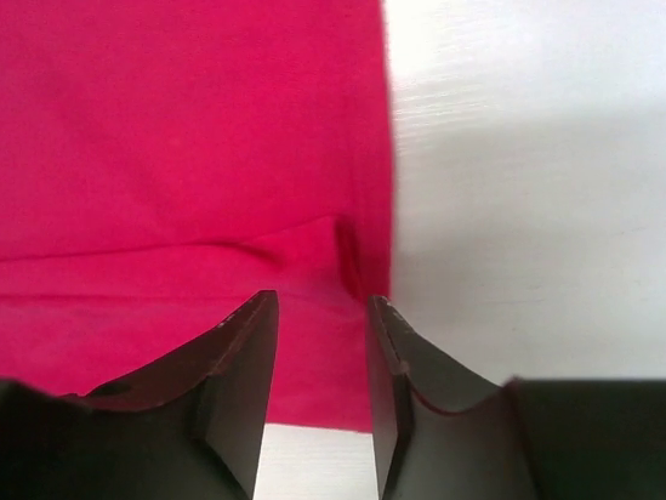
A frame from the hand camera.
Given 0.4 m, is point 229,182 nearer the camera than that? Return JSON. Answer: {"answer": true}
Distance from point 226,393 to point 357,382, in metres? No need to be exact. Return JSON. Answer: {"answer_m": 0.16}
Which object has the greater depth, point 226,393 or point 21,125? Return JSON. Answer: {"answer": "point 21,125"}
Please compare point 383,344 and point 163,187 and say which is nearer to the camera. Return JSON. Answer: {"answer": "point 383,344"}
